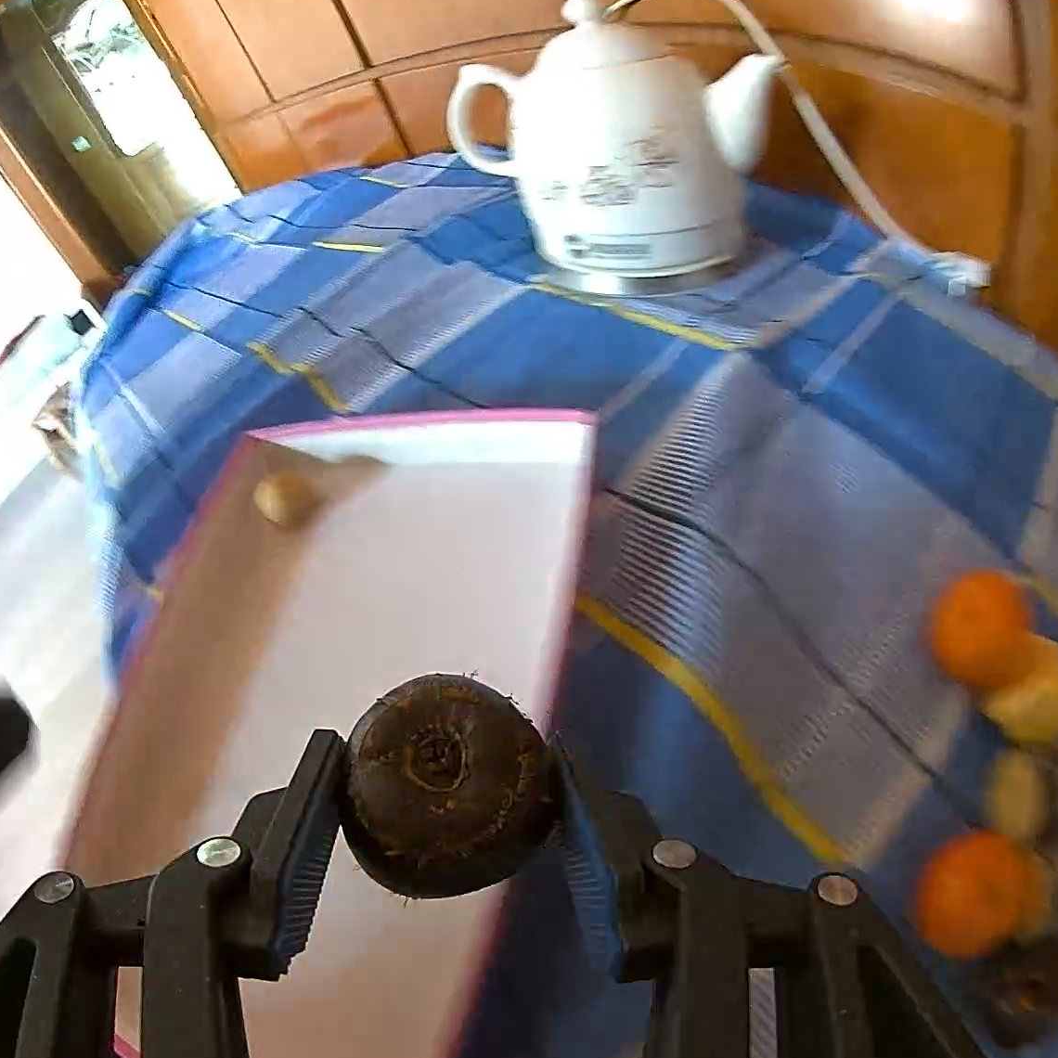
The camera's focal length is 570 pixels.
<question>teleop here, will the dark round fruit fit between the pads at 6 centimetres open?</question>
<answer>Yes</answer>
